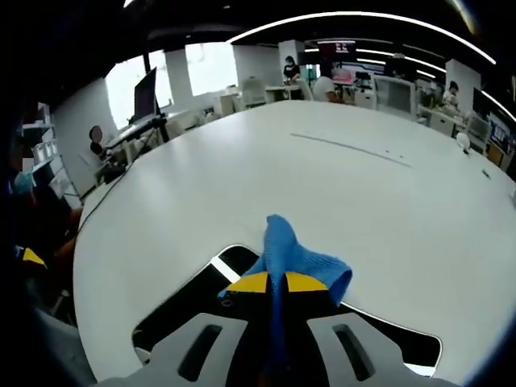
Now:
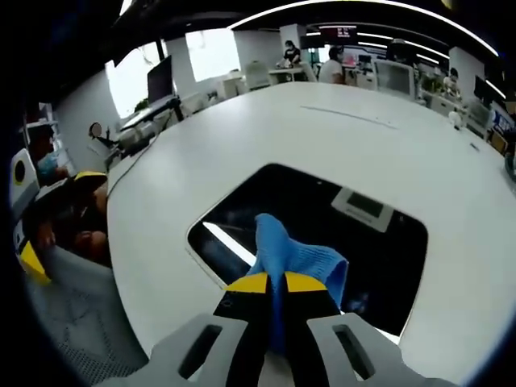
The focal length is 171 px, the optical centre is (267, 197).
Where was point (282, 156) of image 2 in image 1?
[253, 226]
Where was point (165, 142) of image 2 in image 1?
[137, 173]
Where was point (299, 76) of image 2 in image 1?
[296, 93]
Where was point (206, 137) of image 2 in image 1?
[174, 175]
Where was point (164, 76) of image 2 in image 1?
[149, 92]
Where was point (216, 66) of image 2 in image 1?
[214, 80]
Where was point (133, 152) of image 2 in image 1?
[109, 180]
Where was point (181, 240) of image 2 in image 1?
[129, 331]
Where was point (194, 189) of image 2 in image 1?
[143, 262]
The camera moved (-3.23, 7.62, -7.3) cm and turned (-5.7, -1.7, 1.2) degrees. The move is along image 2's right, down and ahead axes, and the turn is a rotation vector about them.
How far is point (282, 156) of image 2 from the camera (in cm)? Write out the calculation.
Match in image 1: (253, 226)
Lens distortion: small
With the camera's turn undone = (253, 226) rotated by (5.7, 1.7, -1.2) degrees = (259, 209)
Disparity in y = 209 − 156 = 53 px
Pixels from centre = 209 − 197 = 12 px
Depth = (focal length × move down − pixels from centre × move ahead) / disparity = (171 × 7.62 − 12 × (-7.3)) / 53 = (1303.02 − (-87.6)) / 53 = 1390.62 / 53 = 26.2 cm
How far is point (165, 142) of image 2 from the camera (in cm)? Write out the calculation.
Match in image 1: (137, 173)
Lens distortion: too large to triangulate
Depth by eye ≈ 44.8 cm
